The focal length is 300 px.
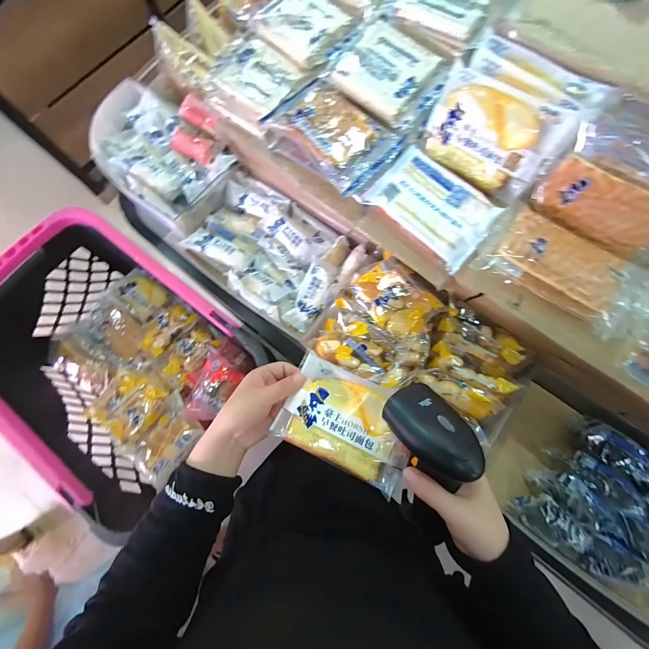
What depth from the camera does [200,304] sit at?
1.810 ft

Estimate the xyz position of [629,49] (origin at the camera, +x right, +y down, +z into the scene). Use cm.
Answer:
(32.8, -29.5, 32.5)

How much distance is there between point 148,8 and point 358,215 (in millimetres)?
1557

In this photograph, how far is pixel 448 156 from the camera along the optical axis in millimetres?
382

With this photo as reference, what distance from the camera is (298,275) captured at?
50.9 cm

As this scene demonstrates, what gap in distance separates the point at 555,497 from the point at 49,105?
1.86 metres

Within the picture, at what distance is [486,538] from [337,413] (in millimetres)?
163

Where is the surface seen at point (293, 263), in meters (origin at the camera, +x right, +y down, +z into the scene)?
(-0.054, -0.107, 0.530)

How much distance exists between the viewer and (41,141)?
1222 mm

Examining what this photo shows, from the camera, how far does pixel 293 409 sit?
1.100 feet

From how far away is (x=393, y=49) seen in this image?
38.1cm

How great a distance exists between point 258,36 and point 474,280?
18.12 inches

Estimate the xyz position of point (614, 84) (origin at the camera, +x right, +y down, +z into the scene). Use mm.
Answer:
(299, -247, 313)

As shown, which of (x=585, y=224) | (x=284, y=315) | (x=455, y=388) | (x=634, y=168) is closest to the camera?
(x=634, y=168)

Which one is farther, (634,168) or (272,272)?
(272,272)

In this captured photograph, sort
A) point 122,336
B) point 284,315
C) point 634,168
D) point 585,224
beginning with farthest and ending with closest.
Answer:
1. point 122,336
2. point 284,315
3. point 585,224
4. point 634,168

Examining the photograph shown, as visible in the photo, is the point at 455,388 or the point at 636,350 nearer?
the point at 636,350

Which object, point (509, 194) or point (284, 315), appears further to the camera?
point (284, 315)

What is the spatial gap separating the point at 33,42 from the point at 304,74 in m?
1.28

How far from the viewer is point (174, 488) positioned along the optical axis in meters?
0.30

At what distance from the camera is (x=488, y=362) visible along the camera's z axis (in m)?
0.44

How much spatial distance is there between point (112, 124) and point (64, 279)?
34.9 centimetres

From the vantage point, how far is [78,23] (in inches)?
42.33
